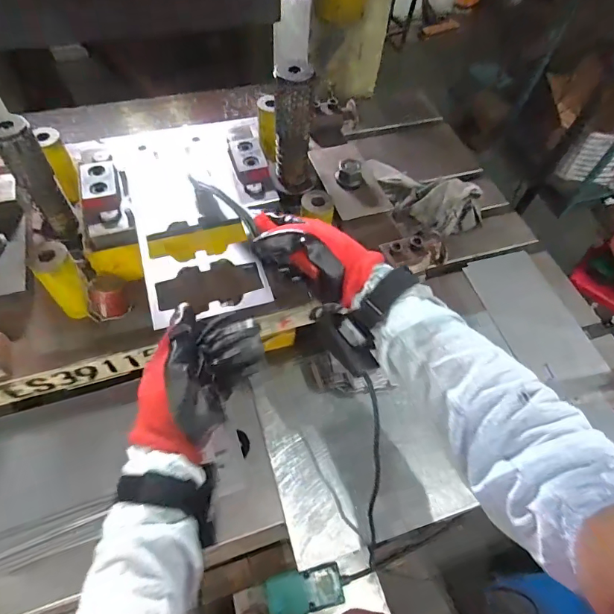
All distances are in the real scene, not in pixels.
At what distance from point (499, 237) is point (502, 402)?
1.959ft

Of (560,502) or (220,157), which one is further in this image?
(220,157)

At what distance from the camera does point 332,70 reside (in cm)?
100.4

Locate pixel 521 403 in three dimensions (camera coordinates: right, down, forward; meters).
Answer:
(0.166, 0.075, 0.337)

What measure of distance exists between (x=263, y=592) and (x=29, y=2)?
4.304ft

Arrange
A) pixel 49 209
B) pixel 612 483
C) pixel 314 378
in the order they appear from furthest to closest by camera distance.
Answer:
1. pixel 314 378
2. pixel 49 209
3. pixel 612 483

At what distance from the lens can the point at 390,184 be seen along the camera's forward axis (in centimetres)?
80.0

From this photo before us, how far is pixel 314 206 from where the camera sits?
515 mm

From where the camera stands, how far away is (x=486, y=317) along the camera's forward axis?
0.728m

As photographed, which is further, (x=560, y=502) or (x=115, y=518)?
(x=115, y=518)

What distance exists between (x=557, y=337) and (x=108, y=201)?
69.7 centimetres

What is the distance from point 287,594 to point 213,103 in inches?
54.84

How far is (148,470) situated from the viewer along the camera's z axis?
33.7 centimetres

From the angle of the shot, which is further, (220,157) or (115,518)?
(220,157)

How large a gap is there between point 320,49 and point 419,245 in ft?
1.890

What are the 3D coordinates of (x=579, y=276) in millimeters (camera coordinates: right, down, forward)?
(712, -79, 1139)

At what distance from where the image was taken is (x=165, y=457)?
0.346 metres

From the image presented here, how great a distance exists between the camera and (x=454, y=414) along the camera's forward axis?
354 mm

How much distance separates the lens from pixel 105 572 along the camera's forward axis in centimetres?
30.9

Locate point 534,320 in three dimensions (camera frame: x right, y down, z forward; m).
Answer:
(0.384, 0.022, 0.735)

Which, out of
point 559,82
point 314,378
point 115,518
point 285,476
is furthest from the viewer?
point 559,82

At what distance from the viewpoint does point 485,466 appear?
342 millimetres

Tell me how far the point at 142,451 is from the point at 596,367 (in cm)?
68.3
